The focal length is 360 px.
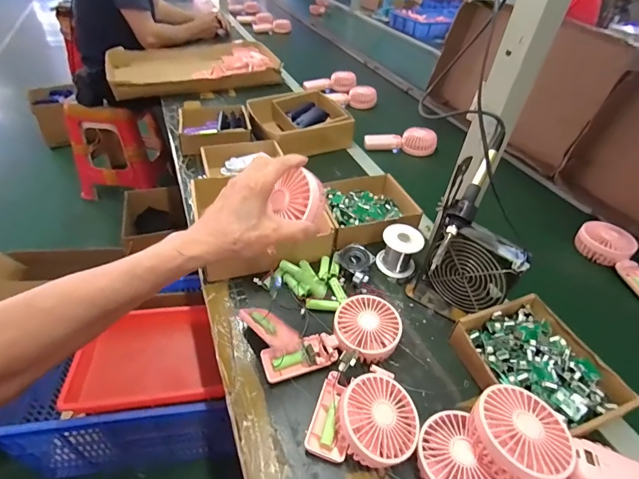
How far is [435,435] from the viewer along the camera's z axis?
0.396 meters

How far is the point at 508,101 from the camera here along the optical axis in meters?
0.464

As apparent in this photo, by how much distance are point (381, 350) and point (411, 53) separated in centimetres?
199.5

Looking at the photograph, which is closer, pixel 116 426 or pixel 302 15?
pixel 116 426

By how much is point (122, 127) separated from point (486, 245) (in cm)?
153.3

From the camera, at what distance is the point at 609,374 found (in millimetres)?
430

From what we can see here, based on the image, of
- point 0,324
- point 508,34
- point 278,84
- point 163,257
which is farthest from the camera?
point 278,84

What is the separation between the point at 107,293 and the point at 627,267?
2.531 ft

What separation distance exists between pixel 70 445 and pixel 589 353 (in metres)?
1.022

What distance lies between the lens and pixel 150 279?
1.041ft

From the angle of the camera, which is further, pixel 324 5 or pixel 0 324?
pixel 324 5

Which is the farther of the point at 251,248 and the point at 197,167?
the point at 197,167

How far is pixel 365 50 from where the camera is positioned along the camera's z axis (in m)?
2.093

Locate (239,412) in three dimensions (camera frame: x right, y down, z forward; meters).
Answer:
(-0.094, 0.203, 0.426)

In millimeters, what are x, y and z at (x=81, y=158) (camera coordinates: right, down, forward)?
(-1010, -342, 1545)

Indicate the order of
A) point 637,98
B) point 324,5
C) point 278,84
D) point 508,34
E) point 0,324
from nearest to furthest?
point 0,324 < point 508,34 < point 637,98 < point 278,84 < point 324,5

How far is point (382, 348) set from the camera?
45.6 cm

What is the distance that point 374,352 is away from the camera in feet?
1.484

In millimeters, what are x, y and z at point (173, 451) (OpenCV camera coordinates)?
(-372, 542, 931)

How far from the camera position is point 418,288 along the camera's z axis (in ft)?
1.884

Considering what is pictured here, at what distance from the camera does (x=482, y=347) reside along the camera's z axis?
464mm

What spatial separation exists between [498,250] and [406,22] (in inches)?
64.26

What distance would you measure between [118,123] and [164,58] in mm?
444
